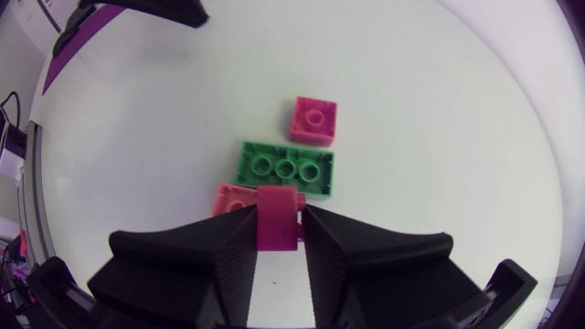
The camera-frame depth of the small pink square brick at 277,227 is 0.11m.
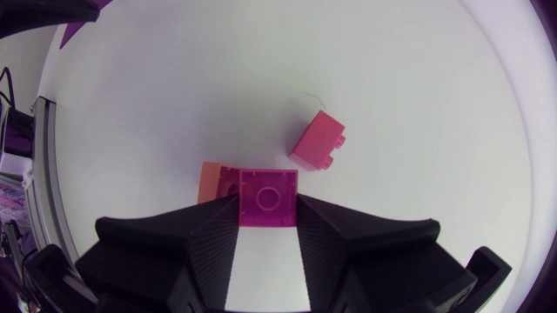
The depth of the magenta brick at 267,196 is 0.11m.
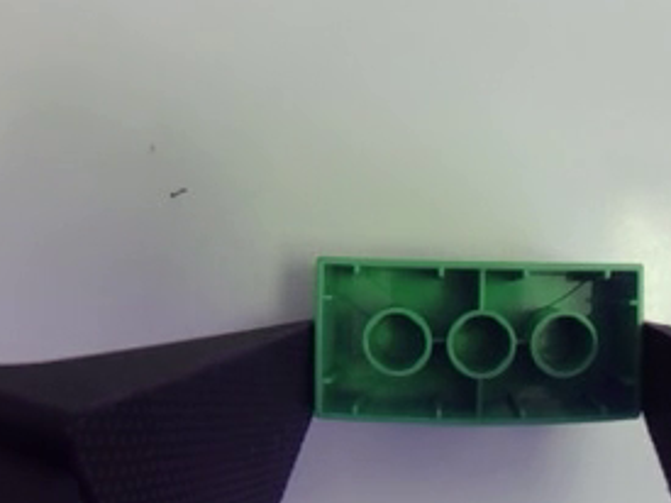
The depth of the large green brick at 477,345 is 0.10m.
